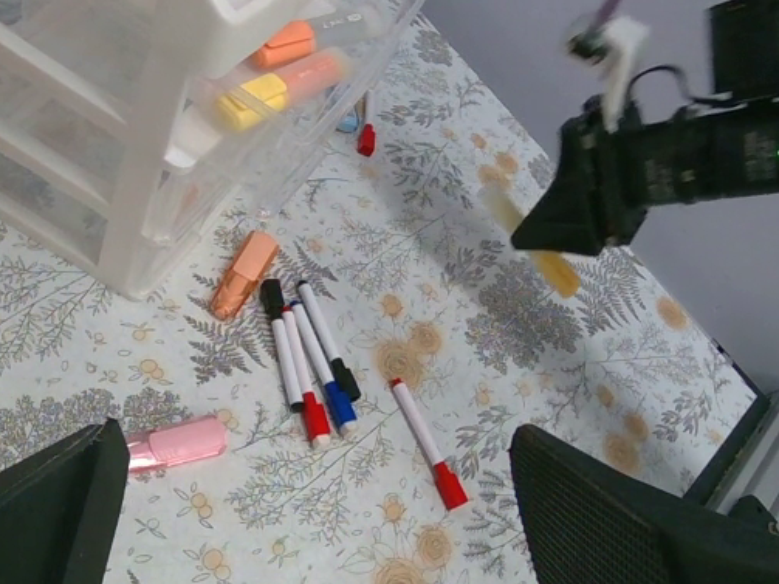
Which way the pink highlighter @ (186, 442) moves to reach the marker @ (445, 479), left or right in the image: right.
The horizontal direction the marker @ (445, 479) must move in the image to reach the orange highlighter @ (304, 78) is left.
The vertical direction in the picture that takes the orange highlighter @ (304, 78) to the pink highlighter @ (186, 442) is down.
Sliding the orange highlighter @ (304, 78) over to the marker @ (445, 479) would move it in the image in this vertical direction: down.
